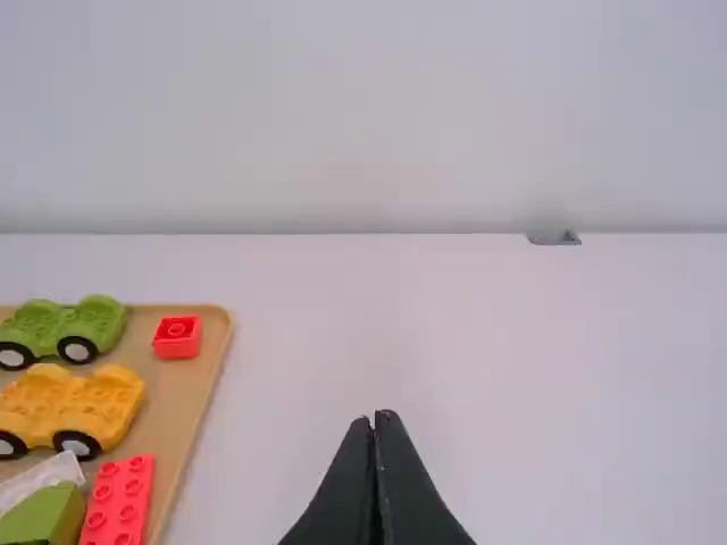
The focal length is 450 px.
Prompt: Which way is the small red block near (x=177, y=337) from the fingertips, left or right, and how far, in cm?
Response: 16.1 to the left

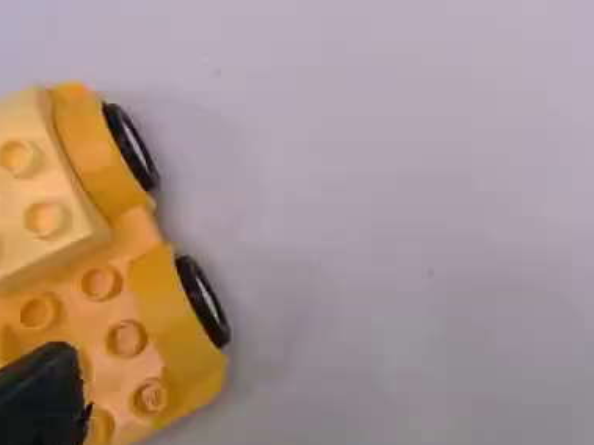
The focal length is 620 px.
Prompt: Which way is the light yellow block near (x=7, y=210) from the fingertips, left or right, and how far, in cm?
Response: 8.7 to the left

